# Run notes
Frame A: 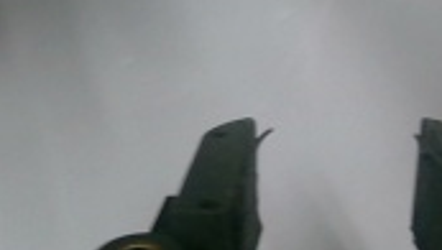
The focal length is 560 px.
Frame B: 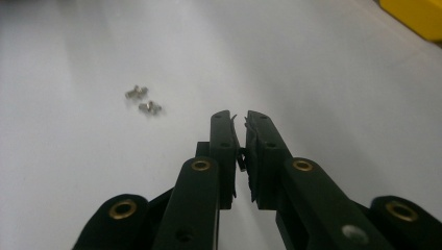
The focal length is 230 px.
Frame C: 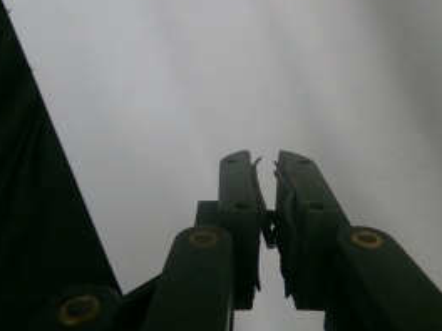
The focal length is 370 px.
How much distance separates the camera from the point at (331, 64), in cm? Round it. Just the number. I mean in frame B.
18
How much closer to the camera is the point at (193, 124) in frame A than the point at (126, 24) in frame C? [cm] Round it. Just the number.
3
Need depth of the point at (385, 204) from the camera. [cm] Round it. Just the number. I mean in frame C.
17
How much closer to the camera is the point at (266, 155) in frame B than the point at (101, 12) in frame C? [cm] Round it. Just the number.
12
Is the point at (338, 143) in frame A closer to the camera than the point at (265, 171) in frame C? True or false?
True
